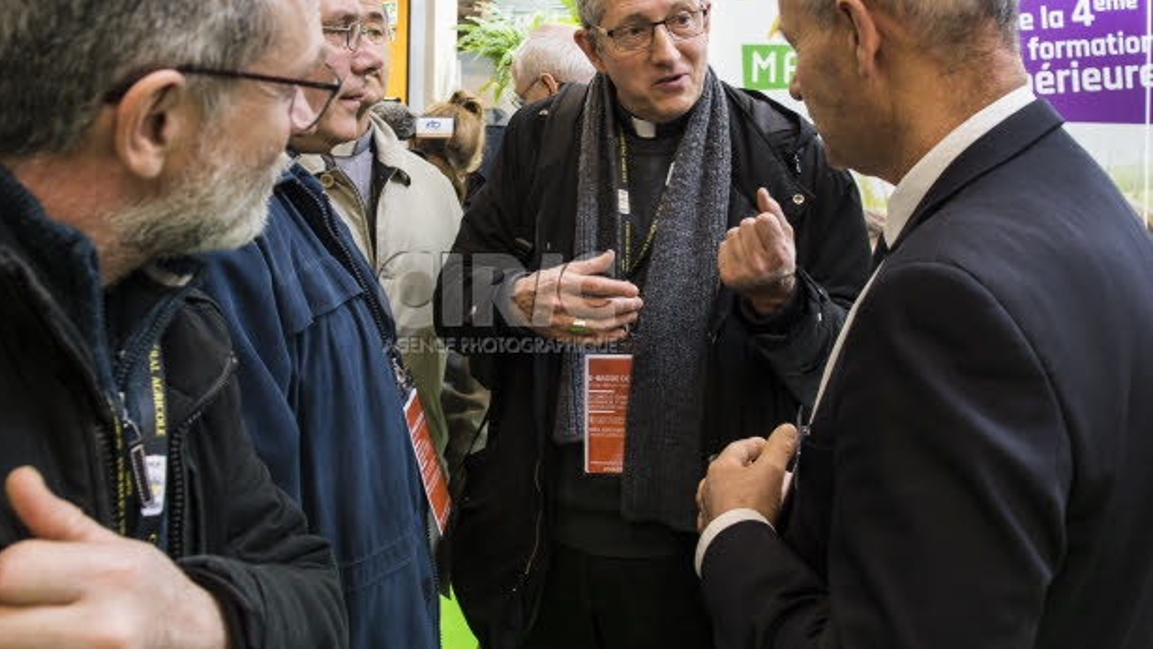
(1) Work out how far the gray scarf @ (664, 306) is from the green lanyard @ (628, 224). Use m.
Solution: 0.12 m
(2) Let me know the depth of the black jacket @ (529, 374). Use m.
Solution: 1.66 m
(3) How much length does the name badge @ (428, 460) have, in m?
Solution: 0.15 m
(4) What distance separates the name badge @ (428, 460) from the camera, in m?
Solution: 1.44 m
